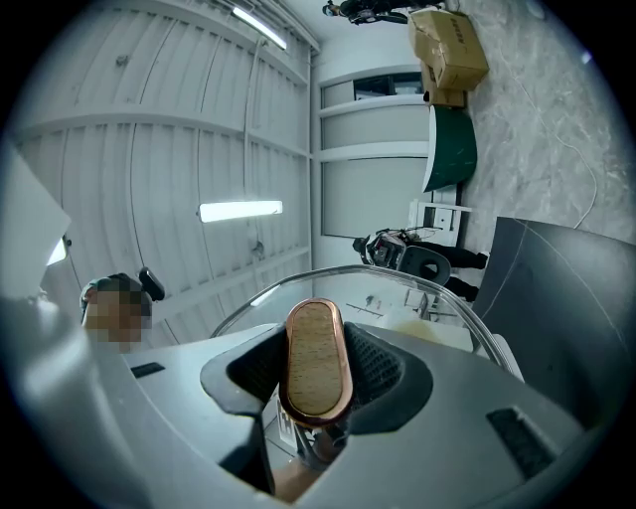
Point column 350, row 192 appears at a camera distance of 284 cm.
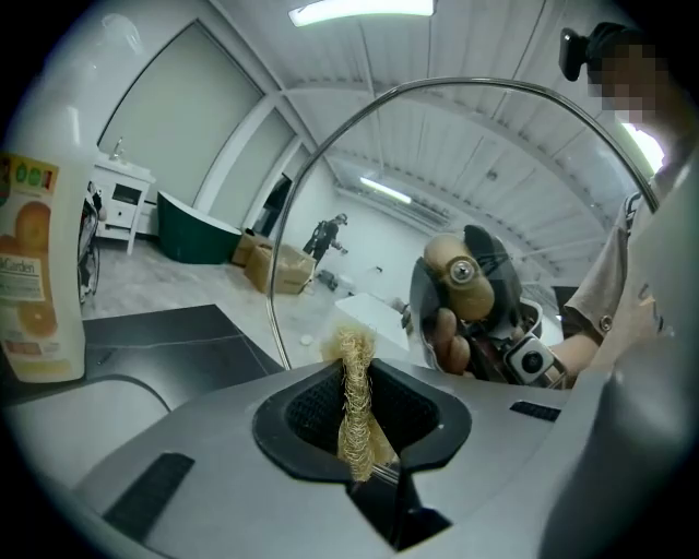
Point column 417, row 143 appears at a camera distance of 197 cm.
